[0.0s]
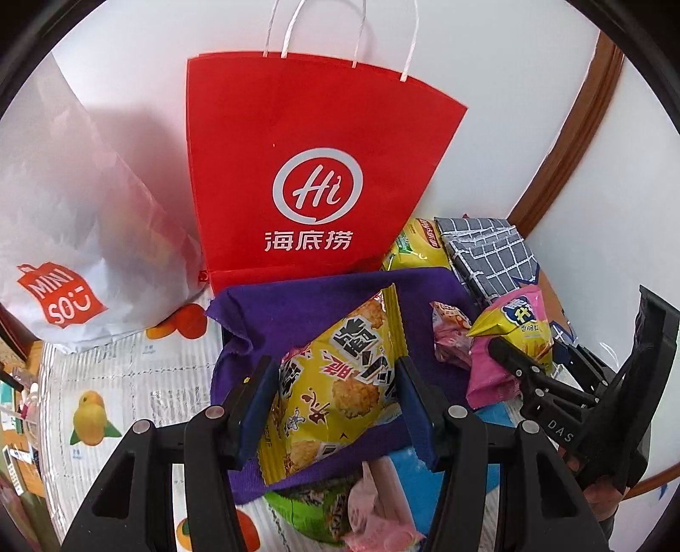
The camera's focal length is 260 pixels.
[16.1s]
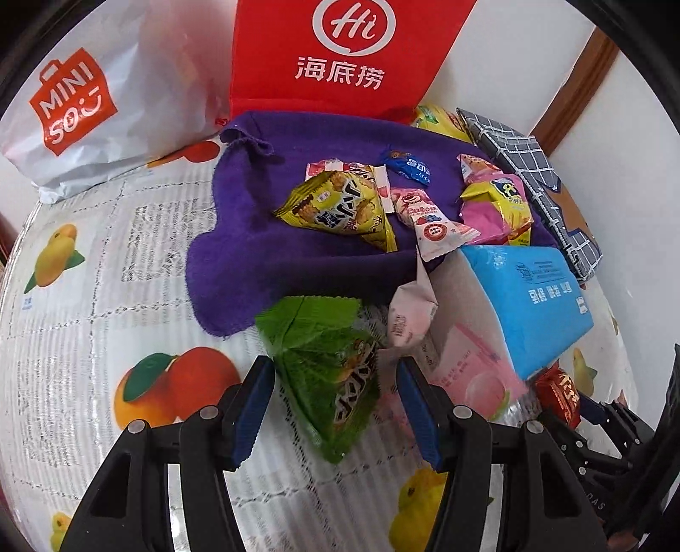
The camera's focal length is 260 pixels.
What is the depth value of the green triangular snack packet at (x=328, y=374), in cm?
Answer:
In this image, the depth of the green triangular snack packet at (x=328, y=374) is roughly 10.6 centimetres.
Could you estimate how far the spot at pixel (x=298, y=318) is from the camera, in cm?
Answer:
The camera sees the spot at pixel (x=298, y=318) at a depth of 11.2 centimetres.
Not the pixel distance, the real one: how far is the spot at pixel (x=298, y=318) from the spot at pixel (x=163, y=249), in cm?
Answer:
The straight-line distance between the spot at pixel (x=298, y=318) and the spot at pixel (x=163, y=249) is 12.2 centimetres.
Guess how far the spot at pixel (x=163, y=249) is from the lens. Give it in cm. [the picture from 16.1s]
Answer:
In camera coordinates, the spot at pixel (x=163, y=249) has a depth of 15.5 centimetres.
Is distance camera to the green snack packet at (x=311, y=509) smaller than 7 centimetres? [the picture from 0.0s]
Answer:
Nope
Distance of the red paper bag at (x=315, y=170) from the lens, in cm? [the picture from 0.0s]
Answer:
From the lens, the red paper bag at (x=315, y=170) is about 20.6 centimetres away.
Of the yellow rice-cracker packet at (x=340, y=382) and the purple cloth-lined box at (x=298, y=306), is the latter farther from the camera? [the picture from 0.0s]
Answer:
Yep
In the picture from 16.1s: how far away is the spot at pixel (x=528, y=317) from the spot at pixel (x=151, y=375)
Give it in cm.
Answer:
The Euclidean distance from the spot at pixel (x=151, y=375) to the spot at pixel (x=528, y=317) measures 21.6 centimetres.
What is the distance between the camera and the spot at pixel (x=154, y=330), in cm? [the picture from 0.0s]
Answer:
The spot at pixel (x=154, y=330) is at a depth of 25.6 centimetres.
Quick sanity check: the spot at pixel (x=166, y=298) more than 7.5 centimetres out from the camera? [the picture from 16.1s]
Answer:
Yep
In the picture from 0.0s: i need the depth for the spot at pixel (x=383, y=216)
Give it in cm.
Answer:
The camera sees the spot at pixel (x=383, y=216) at a depth of 27.2 centimetres.
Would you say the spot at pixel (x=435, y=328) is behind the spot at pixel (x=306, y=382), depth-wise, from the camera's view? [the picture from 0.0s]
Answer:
Yep
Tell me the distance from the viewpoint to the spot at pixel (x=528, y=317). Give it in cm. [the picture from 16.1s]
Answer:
The depth at the spot at pixel (x=528, y=317) is 11.9 centimetres.
